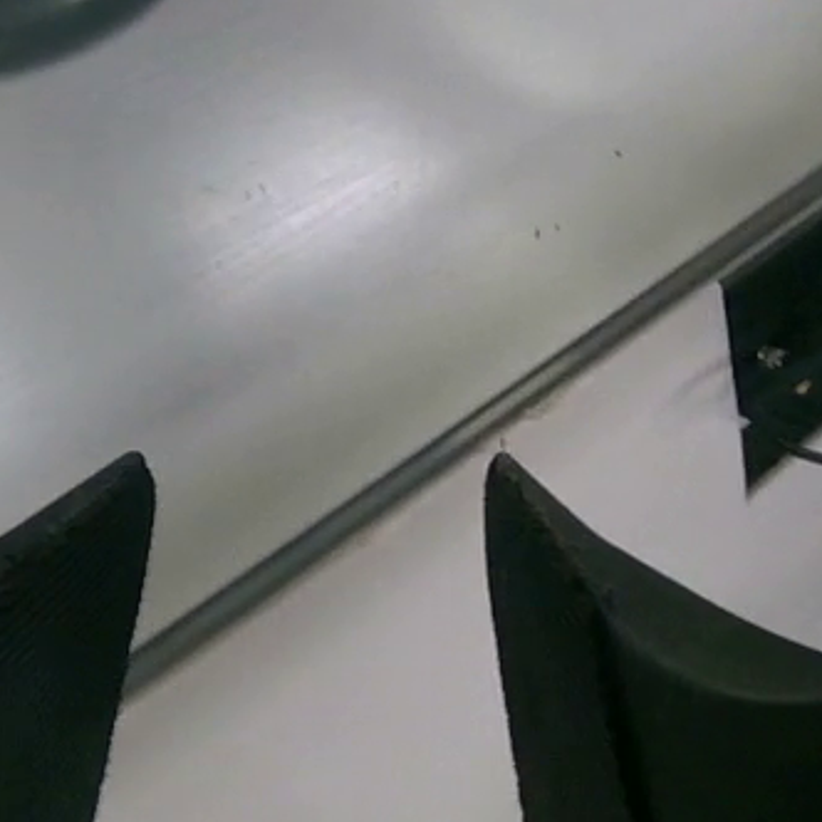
What is the forward (approach-axis) distance from the jaw tips to the arm mount plate near (798, 313) (centimetres)? No need to be exact.
Roughly 22 centimetres.
left or right to line up w/ the arm mount plate near (798, 313)?
Right.
